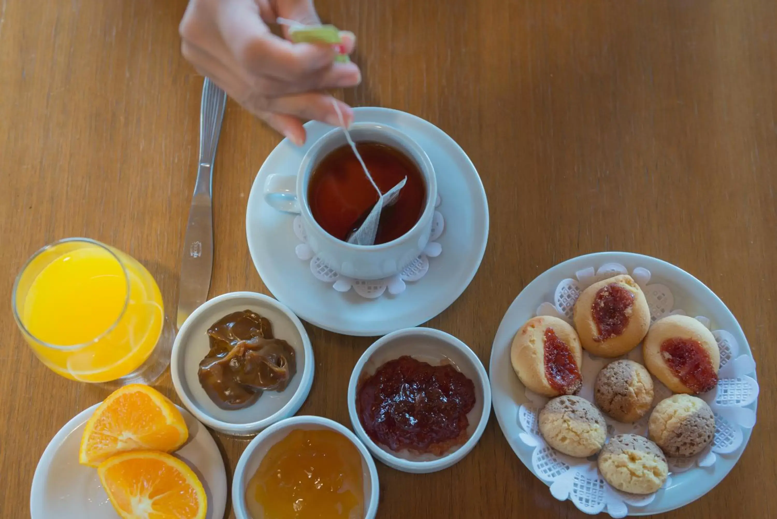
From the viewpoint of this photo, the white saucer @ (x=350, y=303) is 50 centimeters away.
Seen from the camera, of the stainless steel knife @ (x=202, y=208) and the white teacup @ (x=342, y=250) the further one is the stainless steel knife.
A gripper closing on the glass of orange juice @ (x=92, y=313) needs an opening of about 8 centimeters.
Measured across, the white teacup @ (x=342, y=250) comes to 9 centimeters.
